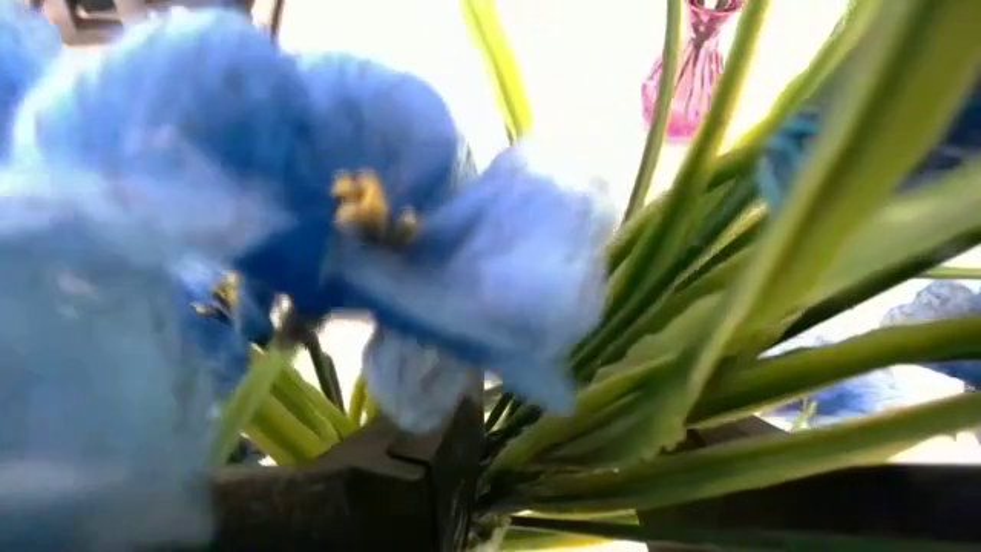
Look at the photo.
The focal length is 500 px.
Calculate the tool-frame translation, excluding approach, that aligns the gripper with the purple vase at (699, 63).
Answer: 13.0 centimeters to the right; 7.6 centimeters up
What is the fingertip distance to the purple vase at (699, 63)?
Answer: 31.7 centimeters
